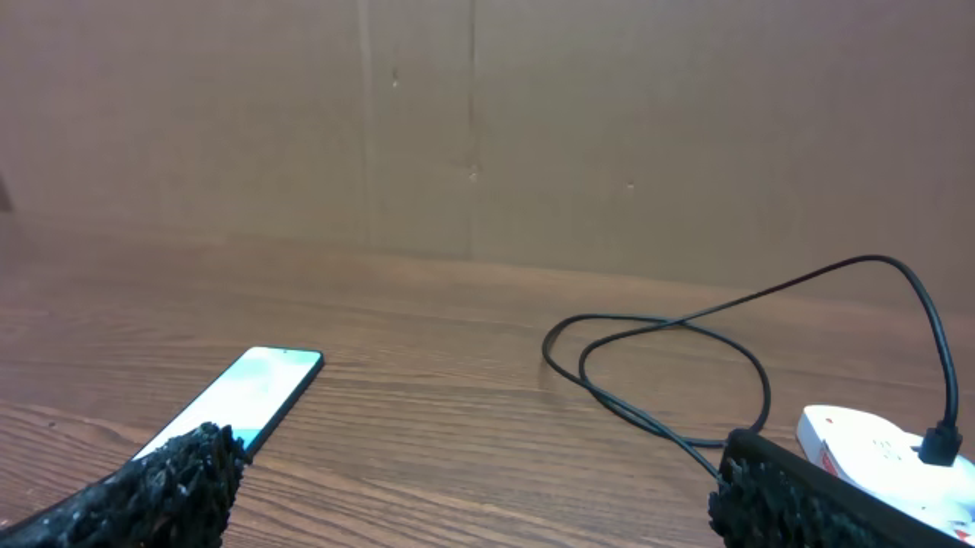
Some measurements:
The gripper's remaining advance to be level with the socket @ x=884, y=448 is 14.0 cm.
In the photo, the socket @ x=884, y=448 is found to the right of the gripper.
